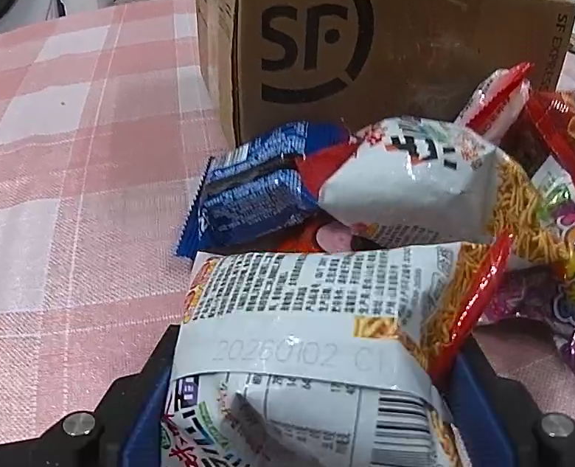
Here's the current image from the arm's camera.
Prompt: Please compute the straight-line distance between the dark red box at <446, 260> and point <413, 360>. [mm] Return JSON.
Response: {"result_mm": null}

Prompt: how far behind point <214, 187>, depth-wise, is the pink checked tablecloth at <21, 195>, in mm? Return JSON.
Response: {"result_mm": 38}

